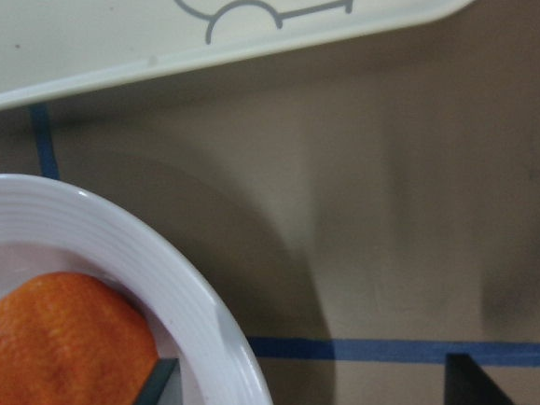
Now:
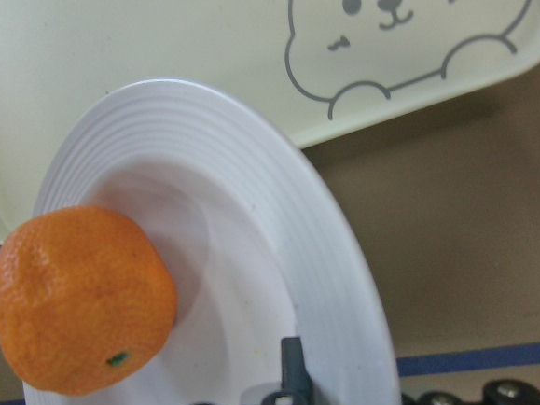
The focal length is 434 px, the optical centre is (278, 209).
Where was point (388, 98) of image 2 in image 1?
[279, 26]
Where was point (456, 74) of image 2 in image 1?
[365, 8]
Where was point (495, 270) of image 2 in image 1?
[374, 255]
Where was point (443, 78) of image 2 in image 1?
[348, 12]
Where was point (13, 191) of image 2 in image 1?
out of view
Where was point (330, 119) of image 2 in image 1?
[208, 43]
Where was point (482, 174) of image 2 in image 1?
[377, 141]
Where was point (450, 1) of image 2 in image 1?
out of view
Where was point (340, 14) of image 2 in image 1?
out of view
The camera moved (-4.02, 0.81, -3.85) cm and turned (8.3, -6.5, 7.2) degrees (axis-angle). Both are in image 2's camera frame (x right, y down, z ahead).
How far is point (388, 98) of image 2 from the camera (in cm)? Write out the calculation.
In image 1: (279, 26)
Lens distortion: small
With the camera's turn undone = (279, 26) rotated by (-8.3, 6.5, -7.2) degrees = (309, 94)
Parallax in x = 309 - 388 = -79 px
Pixels from centre = 309 - 278 = 31 px
Depth = (focal length * move right - pixels from centre * move ahead) / parallax = (434 * (-4.02) - 31 * (-3.85)) / (-79) = (-1744.68 - (-119.35)) / (-79) = -1625.33 / (-79) = 20.6 cm
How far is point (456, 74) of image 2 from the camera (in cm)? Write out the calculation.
In image 1: (365, 8)
Lens distortion: small
With the camera's turn undone = (365, 8) rotated by (-8.3, 6.5, -7.2) degrees = (390, 64)
Parallax in x = 390 - 456 = -66 px
Pixels from centre = 390 - 278 = 112 px
Depth = (focal length * move right - pixels from centre * move ahead) / parallax = (434 * (-4.02) - 112 * (-3.85)) / (-66) = (-1744.68 - (-431.2)) / (-66) = -1313.48 / (-66) = 19.9 cm
